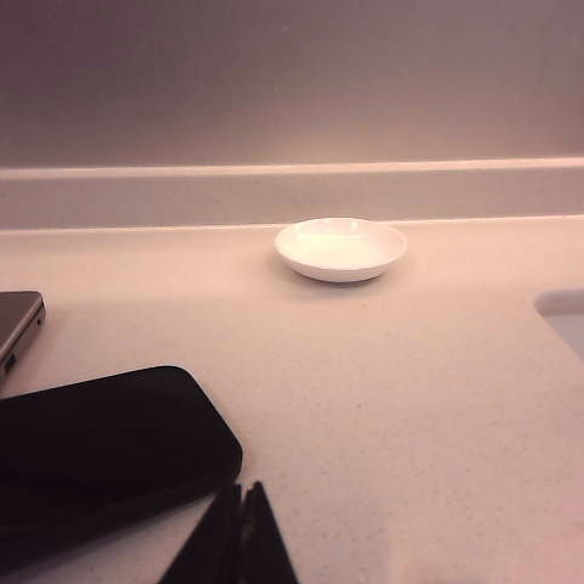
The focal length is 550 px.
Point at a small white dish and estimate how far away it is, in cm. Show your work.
Position in the image: (341, 248)
Endpoints: (276, 251), (406, 251)
Apparent size = 406 - 276 = 130 px
Real size ≈ 9.9 cm
Depth = focal length · real size / apparent size = 550 · 9.9 / 130 = 41.9 cm
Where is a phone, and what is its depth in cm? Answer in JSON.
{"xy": [84, 450], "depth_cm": 23.8}
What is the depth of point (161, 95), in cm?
47.7
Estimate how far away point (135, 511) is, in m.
0.215
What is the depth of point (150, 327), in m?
0.356
